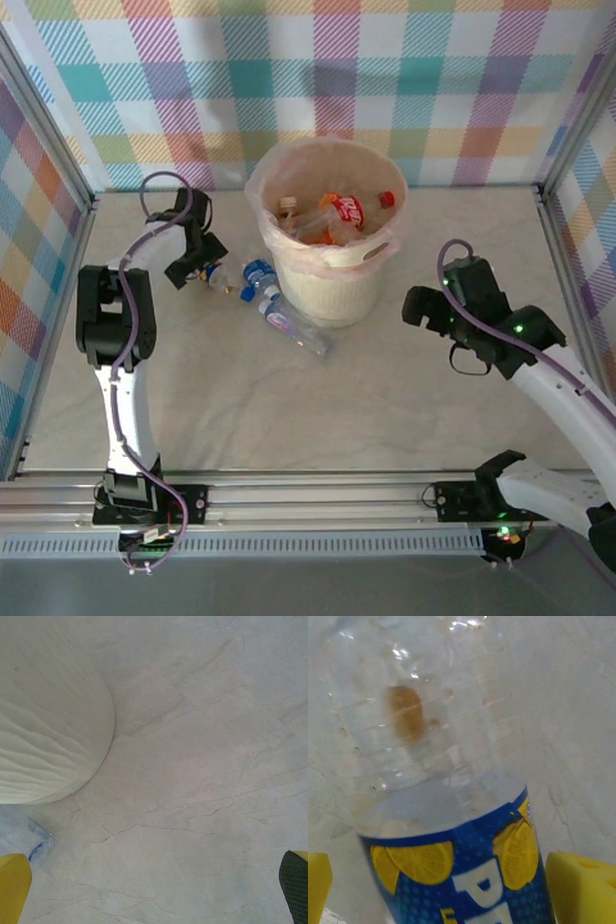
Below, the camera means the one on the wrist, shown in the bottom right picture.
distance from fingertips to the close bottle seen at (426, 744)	2 in
